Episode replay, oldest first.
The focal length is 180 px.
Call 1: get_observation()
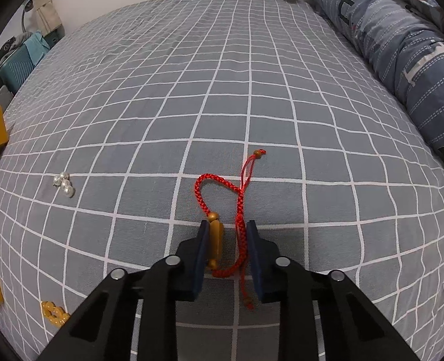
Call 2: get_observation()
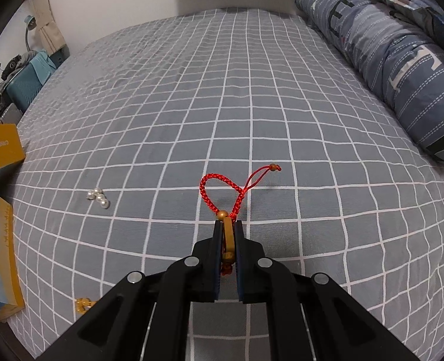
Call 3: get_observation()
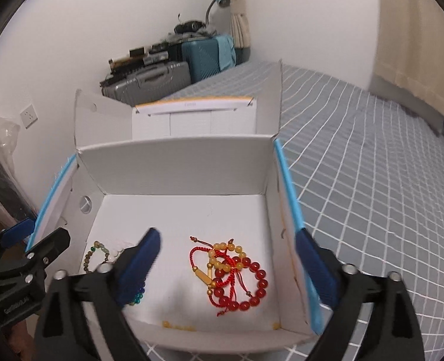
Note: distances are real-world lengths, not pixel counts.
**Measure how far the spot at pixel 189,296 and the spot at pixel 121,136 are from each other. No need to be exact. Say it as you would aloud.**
Forty centimetres

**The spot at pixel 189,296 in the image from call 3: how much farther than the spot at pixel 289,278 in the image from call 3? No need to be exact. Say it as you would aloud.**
Five centimetres

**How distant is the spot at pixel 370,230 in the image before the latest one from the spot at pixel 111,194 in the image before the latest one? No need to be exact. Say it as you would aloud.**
Thirty centimetres

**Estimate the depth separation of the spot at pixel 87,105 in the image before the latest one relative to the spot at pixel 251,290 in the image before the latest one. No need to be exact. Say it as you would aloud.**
Twenty-eight centimetres

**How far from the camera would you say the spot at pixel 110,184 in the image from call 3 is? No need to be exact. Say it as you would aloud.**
Thirty-one centimetres

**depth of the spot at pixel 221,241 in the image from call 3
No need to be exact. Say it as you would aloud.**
Twenty-six centimetres

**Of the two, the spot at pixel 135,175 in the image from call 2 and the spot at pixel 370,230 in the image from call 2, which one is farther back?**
The spot at pixel 135,175 in the image from call 2

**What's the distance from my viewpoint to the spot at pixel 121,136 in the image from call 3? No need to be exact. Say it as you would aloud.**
Forty-one centimetres

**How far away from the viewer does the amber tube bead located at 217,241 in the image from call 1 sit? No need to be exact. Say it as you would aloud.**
Eleven centimetres

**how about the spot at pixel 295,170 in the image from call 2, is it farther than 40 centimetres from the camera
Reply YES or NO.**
NO

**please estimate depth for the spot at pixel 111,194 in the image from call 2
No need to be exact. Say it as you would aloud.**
Twenty centimetres

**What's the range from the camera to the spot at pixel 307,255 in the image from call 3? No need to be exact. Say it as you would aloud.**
Nine centimetres

